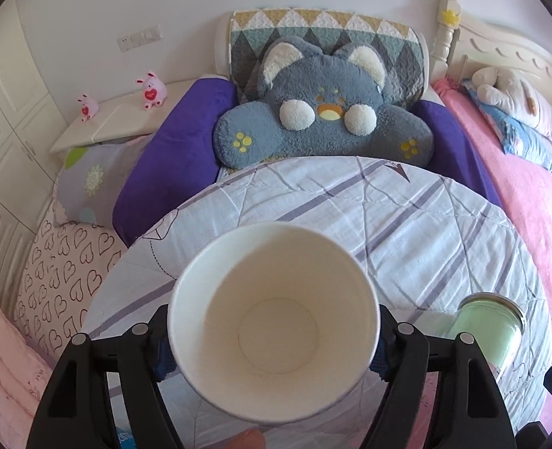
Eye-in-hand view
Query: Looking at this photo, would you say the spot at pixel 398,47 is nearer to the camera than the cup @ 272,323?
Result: No
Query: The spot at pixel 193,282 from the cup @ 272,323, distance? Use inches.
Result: 2.1
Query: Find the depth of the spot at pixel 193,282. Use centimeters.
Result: 8.0
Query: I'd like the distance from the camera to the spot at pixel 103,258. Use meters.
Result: 0.635
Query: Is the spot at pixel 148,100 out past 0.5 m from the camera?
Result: Yes
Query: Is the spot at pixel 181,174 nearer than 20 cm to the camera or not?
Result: No
